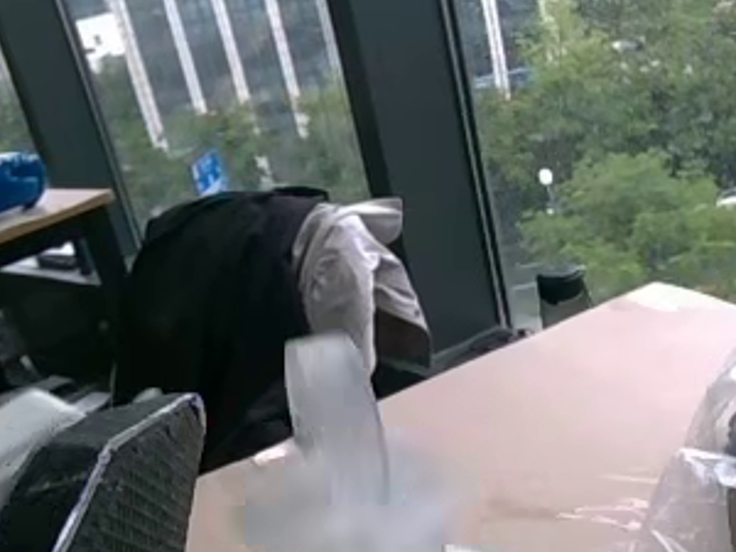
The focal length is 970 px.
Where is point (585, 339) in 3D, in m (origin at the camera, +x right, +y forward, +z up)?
(0.160, 0.713, -0.048)

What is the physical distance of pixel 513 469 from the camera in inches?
22.02

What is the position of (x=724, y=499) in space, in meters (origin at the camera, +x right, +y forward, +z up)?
(0.149, 0.394, -0.093)

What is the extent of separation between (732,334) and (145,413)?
62.8 cm

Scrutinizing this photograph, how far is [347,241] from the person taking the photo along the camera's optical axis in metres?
0.976

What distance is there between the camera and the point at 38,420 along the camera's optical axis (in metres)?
0.202

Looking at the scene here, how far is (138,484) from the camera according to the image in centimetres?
8.2

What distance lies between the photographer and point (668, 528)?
40.6cm

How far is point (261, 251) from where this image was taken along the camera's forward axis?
101.7cm

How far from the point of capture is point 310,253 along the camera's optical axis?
0.987 meters

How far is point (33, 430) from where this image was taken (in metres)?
0.199

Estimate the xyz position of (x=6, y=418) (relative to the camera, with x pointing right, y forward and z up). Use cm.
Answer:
(-7.5, 20.3, -3.0)

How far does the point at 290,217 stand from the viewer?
1.025m
